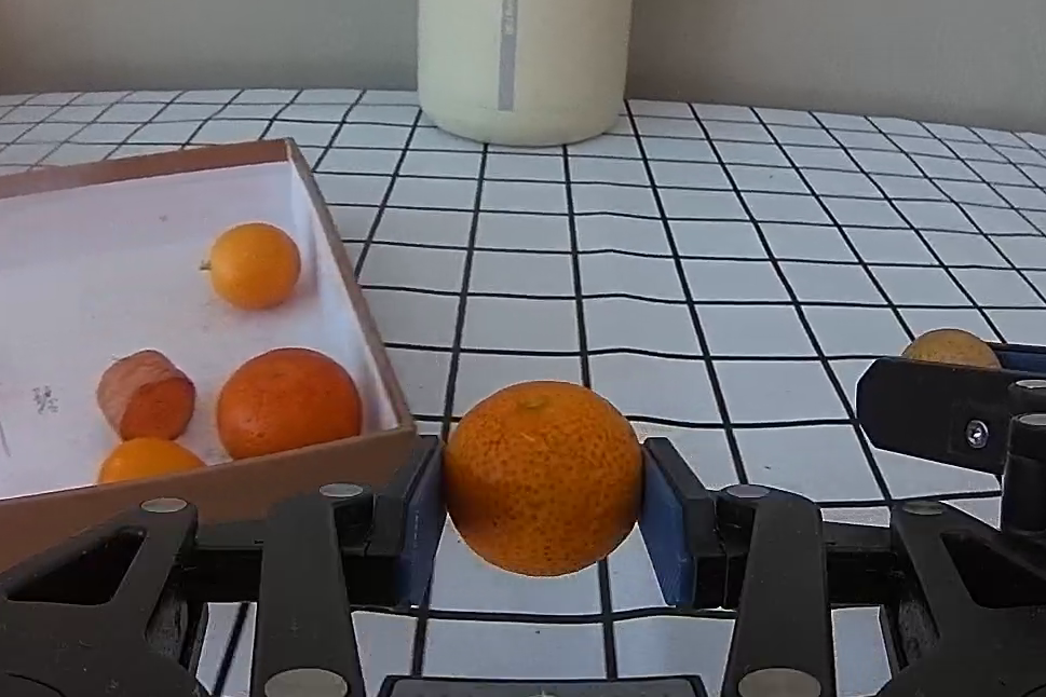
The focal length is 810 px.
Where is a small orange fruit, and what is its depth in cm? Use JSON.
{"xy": [541, 468], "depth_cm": 13.2}
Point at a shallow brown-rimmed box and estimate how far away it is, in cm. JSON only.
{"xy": [55, 259], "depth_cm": 32.4}
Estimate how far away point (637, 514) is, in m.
0.137
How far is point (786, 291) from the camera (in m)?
0.348
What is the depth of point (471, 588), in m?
0.201
